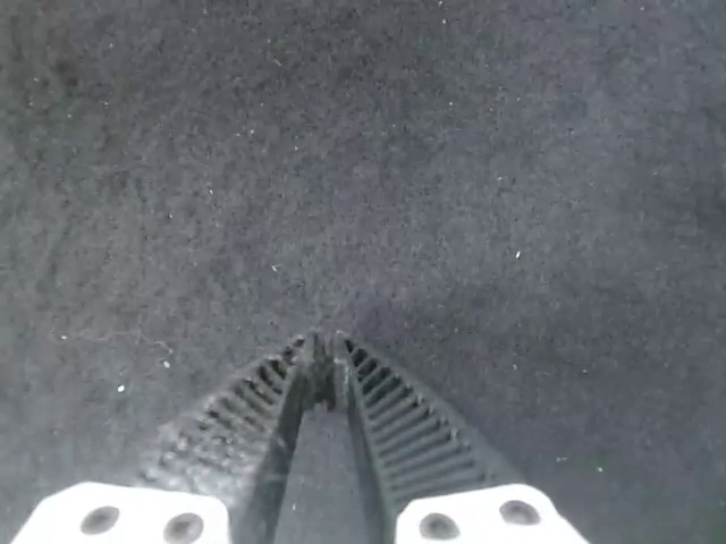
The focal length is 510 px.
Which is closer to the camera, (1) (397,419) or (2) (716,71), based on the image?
(1) (397,419)

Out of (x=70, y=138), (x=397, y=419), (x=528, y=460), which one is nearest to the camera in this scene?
(x=397, y=419)

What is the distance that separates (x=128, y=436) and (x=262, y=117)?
94mm

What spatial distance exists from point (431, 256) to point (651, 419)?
0.218ft

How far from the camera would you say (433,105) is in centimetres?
14.4

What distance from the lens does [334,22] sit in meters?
0.148

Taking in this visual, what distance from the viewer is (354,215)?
14.2 cm

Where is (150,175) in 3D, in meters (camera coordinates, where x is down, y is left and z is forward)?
(-0.026, 0.059, 0.149)

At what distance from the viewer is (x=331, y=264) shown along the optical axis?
0.137 metres

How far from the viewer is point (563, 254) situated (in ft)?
0.433

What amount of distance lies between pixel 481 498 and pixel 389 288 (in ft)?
0.214

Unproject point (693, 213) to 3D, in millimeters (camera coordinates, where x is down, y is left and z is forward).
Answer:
(-13, -88, 134)

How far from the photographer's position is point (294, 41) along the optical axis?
0.149 m

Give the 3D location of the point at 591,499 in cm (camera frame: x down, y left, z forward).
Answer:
(5.7, -5.7, 12.6)

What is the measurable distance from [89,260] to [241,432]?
0.085m

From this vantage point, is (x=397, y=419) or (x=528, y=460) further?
(x=528, y=460)

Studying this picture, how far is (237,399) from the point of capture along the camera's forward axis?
10.0 centimetres

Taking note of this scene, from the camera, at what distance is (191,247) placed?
5.72 inches

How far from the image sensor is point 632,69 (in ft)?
0.459

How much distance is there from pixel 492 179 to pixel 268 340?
75 mm

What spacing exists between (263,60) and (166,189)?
0.047 metres

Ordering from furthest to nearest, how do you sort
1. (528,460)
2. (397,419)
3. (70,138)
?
(70,138), (528,460), (397,419)
